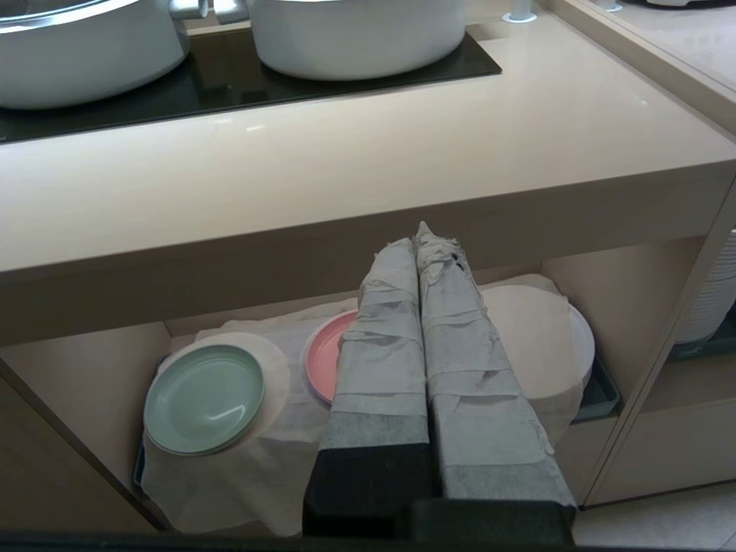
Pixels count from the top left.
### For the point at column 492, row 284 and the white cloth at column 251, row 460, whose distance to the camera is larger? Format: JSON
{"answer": "point at column 492, row 284"}

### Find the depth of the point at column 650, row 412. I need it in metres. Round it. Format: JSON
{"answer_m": 0.80}

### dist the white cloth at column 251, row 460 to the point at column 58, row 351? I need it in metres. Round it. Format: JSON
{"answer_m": 0.31}

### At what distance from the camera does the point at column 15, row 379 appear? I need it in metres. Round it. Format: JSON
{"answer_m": 0.53}

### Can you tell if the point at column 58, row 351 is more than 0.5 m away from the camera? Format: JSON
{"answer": true}

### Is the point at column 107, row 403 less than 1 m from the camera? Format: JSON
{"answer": true}

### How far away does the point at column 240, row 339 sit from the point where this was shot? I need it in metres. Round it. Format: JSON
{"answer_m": 0.88}

